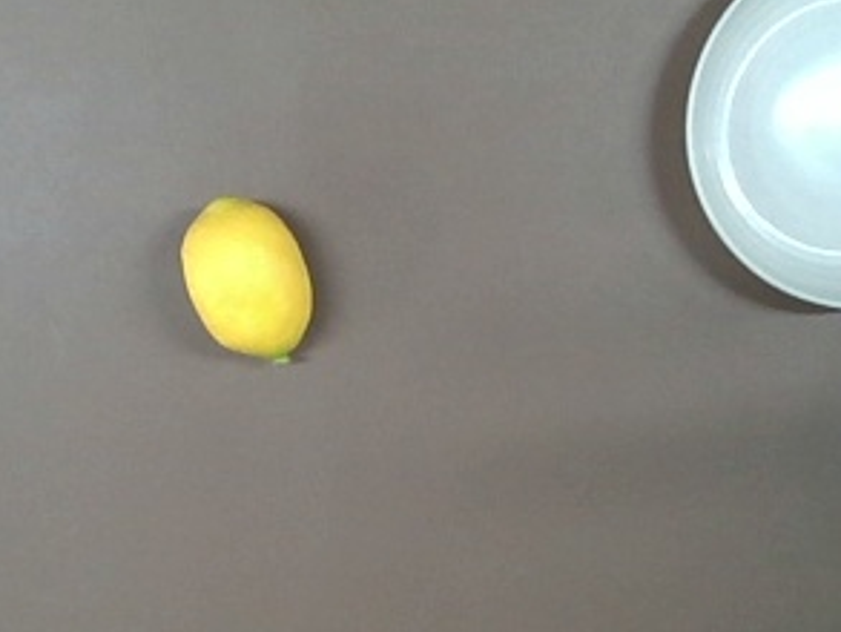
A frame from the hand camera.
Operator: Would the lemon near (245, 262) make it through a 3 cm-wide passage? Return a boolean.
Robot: False
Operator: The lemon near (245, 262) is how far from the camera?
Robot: 56.2 cm.
